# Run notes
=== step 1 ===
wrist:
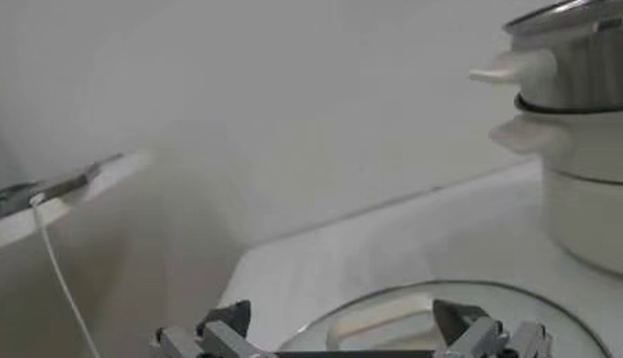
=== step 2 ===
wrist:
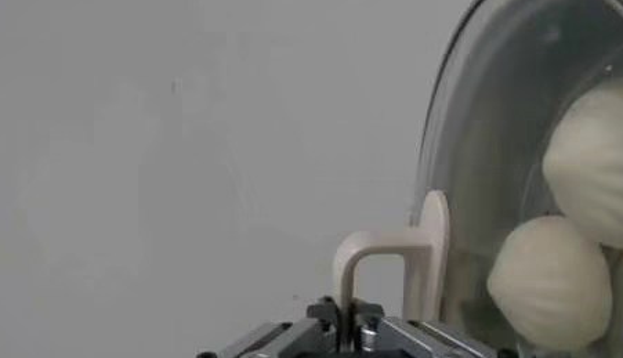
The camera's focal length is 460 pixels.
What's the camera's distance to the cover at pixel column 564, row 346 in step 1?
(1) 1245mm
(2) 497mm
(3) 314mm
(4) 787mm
3
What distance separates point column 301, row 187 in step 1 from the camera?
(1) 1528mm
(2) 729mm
2
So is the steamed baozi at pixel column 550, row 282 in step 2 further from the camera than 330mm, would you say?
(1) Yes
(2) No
2
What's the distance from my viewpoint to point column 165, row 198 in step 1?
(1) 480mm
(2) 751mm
2
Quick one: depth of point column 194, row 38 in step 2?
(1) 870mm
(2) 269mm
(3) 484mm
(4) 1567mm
3
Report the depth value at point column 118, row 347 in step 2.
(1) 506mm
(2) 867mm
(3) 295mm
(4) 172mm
1
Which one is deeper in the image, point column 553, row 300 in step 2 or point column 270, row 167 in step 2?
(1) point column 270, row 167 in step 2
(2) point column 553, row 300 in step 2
1
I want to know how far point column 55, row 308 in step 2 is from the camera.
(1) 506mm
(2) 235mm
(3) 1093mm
1
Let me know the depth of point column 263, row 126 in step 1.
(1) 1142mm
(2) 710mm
2
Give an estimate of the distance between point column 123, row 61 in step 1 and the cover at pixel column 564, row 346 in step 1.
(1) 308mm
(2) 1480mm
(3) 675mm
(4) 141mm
3
